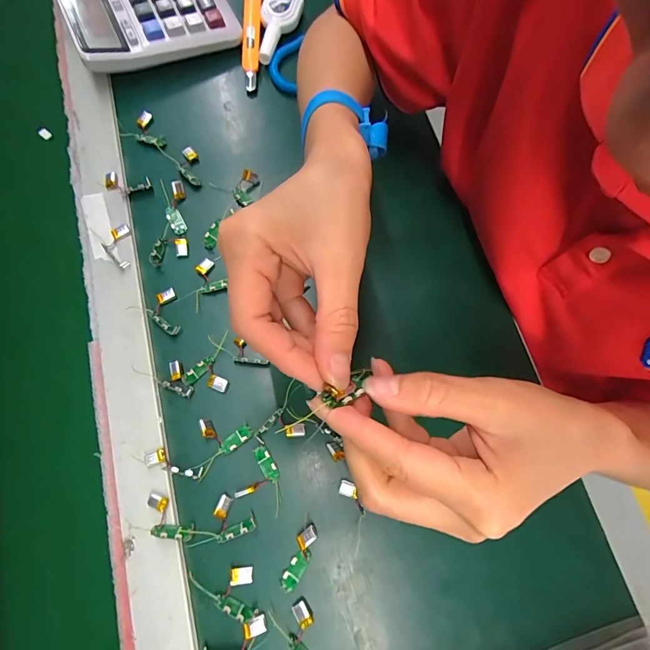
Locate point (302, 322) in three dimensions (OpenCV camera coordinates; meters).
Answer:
(-0.013, -0.002, 0.216)

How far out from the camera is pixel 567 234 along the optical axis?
0.910 ft

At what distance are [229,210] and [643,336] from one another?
0.326 meters

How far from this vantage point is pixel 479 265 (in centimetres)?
33.7

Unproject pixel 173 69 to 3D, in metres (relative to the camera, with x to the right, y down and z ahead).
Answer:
(-0.153, -0.258, 0.395)

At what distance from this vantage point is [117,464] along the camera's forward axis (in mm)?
296

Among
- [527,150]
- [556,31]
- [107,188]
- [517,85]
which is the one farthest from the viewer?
[107,188]

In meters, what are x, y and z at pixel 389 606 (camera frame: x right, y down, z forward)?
(0.045, 0.196, 0.272)

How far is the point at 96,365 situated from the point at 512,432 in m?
0.306

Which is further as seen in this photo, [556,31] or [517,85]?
[517,85]

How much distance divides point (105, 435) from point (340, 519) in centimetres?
19.3

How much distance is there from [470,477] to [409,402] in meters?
0.037

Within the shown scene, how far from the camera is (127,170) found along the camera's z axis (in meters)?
0.350

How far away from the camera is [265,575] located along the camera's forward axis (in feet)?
0.908

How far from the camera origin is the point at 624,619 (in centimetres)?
27.3

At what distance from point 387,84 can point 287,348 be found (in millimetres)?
246

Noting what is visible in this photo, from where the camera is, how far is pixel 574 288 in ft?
0.948

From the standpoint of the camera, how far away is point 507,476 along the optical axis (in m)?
0.156

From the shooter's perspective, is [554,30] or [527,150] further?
[527,150]

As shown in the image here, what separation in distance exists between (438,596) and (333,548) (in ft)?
0.263

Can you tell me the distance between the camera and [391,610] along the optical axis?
27.1 centimetres

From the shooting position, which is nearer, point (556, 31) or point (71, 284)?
point (556, 31)

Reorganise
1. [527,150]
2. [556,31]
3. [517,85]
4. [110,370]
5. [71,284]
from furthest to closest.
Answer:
[71,284]
[110,370]
[527,150]
[517,85]
[556,31]
